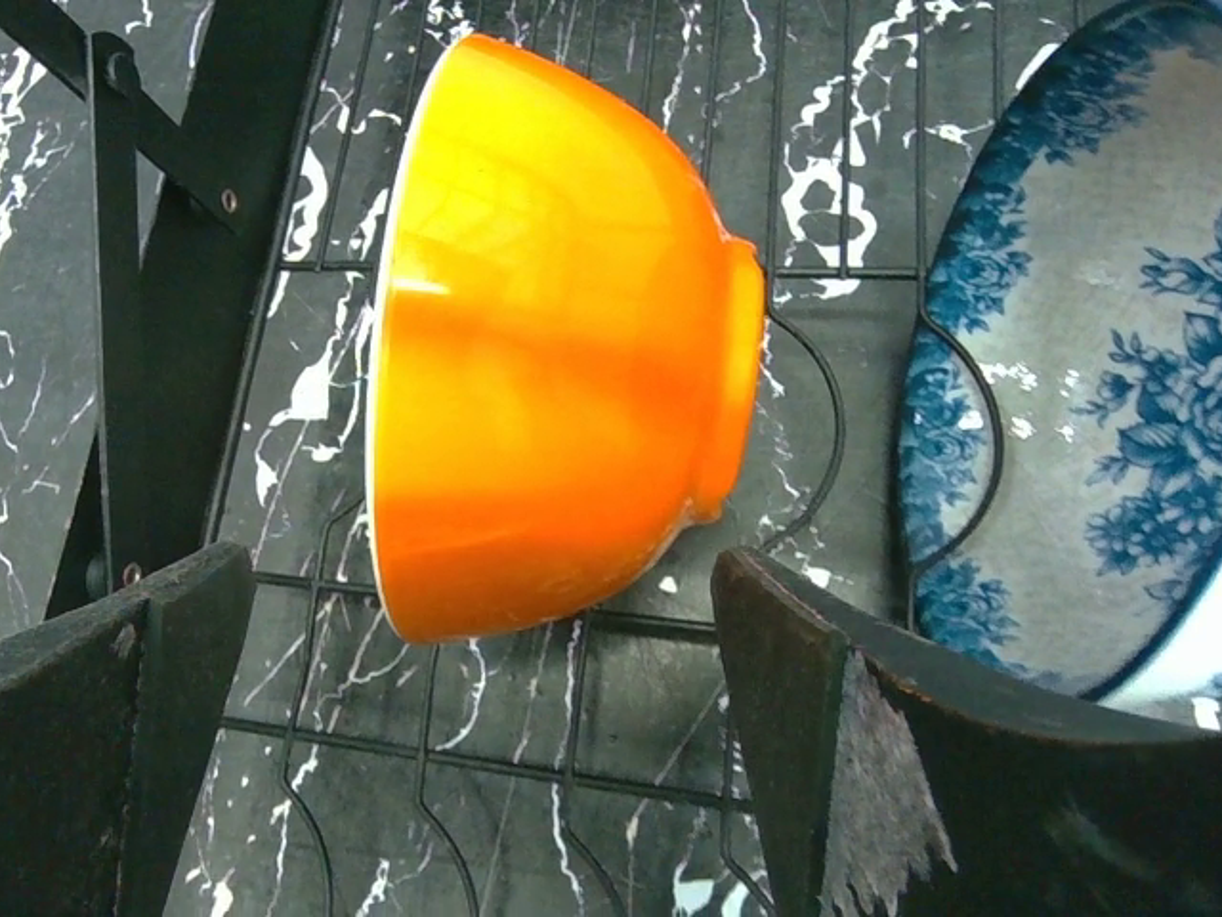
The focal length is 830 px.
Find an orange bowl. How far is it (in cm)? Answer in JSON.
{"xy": [568, 358], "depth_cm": 11.8}
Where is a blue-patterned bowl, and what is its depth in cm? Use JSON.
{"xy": [1129, 583], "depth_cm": 16.1}
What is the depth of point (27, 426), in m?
0.275
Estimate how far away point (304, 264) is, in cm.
26.6
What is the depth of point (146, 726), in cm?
10.8
